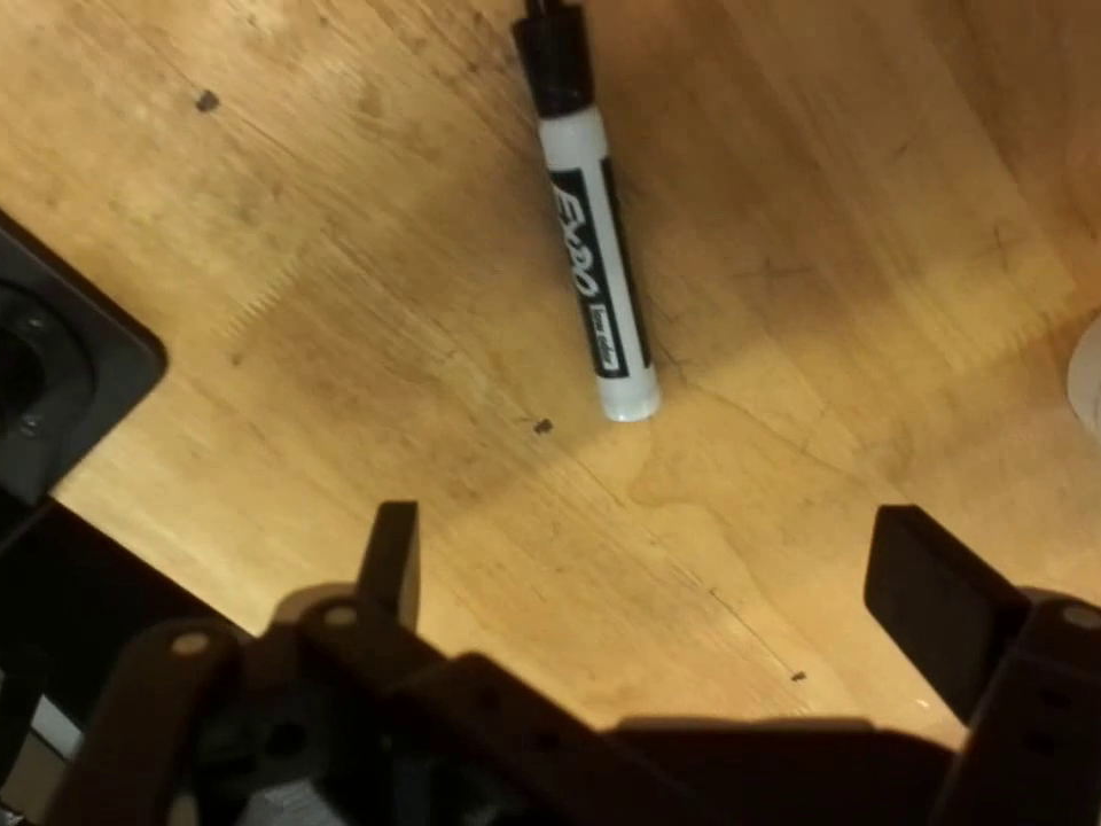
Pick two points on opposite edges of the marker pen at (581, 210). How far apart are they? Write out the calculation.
Physical size ≈ 1.6 cm
Edge pixels: (558, 215), (616, 203)
Size in the image = √((616 − 558)² + (215 − 203)²) = 59 px
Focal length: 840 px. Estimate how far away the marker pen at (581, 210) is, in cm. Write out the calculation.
Depth = focal length × physical size ÷ size in the image = 840 × 1.6 ÷ 59 = 22.8 cm
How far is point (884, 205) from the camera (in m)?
0.240
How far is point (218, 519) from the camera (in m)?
0.303
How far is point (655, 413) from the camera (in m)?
0.278
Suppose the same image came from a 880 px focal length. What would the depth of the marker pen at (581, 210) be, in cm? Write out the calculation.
Depth = focal length × physical size ÷ size in the image = 880 × 1.6 ÷ 59 = 23.9 cm
